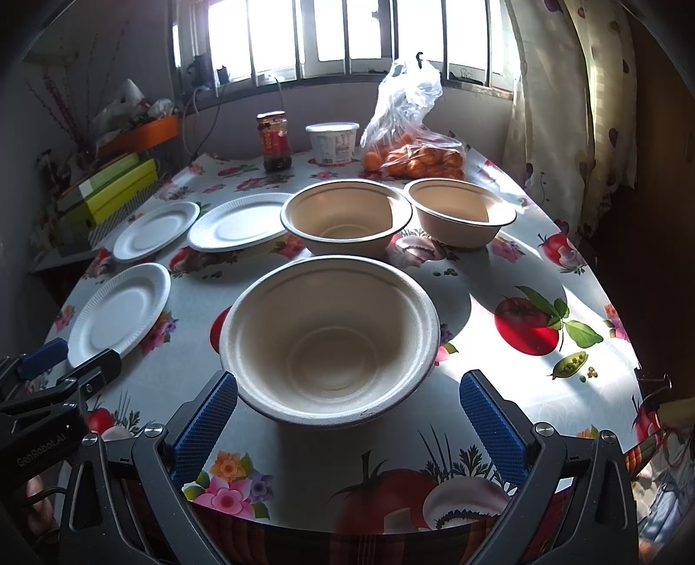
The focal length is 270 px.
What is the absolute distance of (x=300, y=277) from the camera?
200 mm

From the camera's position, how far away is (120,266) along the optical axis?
31.4 cm

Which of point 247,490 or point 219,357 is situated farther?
point 219,357

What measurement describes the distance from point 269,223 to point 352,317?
0.204 meters

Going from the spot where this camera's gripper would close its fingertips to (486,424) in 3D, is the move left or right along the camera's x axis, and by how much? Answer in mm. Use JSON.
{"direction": "right", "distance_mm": 50}

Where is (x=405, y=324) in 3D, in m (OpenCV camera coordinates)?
(0.038, 0.019, 0.172)

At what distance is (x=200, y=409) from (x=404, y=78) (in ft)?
1.689

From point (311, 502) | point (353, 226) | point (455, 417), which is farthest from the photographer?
point (353, 226)

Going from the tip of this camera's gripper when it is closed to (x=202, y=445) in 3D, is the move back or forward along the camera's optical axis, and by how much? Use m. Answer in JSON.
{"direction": "back", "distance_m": 0.058}

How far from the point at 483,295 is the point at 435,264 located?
60 mm

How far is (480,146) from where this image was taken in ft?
2.135

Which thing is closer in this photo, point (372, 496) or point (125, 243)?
point (372, 496)

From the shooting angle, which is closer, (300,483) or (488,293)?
(300,483)

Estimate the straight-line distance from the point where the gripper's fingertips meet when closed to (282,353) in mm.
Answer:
74

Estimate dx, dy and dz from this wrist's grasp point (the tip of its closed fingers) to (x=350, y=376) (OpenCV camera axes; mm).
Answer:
(1, 19, 48)

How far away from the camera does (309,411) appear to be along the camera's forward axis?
15.2 cm

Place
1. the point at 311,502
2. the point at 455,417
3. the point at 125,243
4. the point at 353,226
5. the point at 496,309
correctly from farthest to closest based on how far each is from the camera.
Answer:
the point at 125,243
the point at 353,226
the point at 496,309
the point at 455,417
the point at 311,502

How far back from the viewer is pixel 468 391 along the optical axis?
9.8 centimetres

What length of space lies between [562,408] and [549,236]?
0.259 meters

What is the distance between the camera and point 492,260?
26.5 centimetres

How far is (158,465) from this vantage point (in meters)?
0.046

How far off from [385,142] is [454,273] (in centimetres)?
33.5

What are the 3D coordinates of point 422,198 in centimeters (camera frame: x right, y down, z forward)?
(9.3, -11.9, 30.7)

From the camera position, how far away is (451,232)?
247 mm

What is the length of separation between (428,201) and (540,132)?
0.409 meters

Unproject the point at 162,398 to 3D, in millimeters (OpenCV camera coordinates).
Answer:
(-146, 82, 163)

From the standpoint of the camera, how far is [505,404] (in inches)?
2.98
